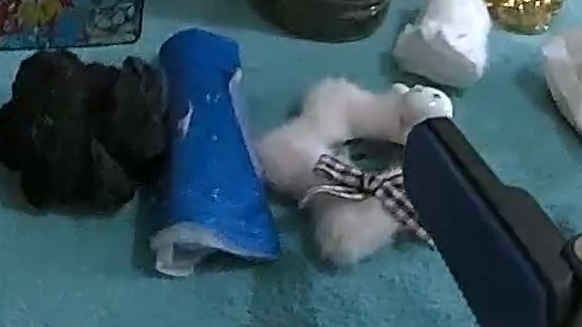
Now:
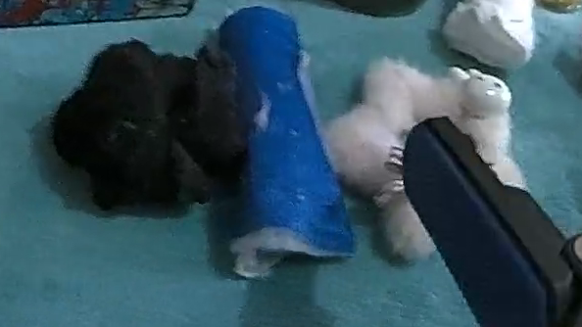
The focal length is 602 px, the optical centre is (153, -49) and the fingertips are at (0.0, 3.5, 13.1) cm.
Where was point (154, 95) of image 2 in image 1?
[73, 97]
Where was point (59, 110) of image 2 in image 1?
out of view
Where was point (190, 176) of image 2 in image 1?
[110, 175]
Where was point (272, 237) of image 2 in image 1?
[186, 232]
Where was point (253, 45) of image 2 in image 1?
[187, 62]
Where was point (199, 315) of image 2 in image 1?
[118, 308]
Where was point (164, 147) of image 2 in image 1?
[82, 145]
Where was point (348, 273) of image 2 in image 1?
[273, 276]
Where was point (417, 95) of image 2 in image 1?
[354, 108]
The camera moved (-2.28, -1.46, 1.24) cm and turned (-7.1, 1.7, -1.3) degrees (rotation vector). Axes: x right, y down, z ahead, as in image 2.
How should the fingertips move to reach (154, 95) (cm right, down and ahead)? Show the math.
In image 1: (73, 97)
Lens distortion: small
Without the rotation = (73, 97) rotated by (7.1, -1.7, 1.3) degrees = (54, 18)
Parallax in x = 54 - 154 = -100 px
Pixels from centre = 54 - 153 = -99 px
Depth = (focal length · move right - pixels from centre · move ahead) / parallax = (602 · (-2.28) - (-99) · 1.24) / (-100) = (-1372.56 - (-122.76)) / (-100) = -1249.8 / (-100) = 12.5 cm
Right of the camera = (x - centre x) · depth / focal length = (154 - 153) · 12.5 / 602 = 0.0 cm
Down from the camera = (y - centre y) · depth / focal length = (95 - (-49)) · 12.5 / 602 = 3.0 cm
From the fingertips = (right, down, depth) - fingertips = (0.0, 3.0, 12.5) - (0.0, 3.5, 13.1) = (0.0, -0.5, -0.6) cm
Between the fingers? yes
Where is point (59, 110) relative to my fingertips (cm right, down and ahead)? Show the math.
In image 1: out of view, so can't triangulate
Depth ≈ 13.6 cm
Right of the camera = (x - centre x) · depth / focal length = (59 - 153) · 13.6 / 602 = -2.1 cm
Down from the camera = (y - centre y) · depth / focal length = (110 - (-49)) · 13.6 / 602 = 3.6 cm
From the fingertips = (right, down, depth) - fingertips = (-2.1, 3.6, 13.6) - (0.0, 3.5, 13.1) = (-2.1, 0.1, 0.5) cm
Between the fingers? maybe
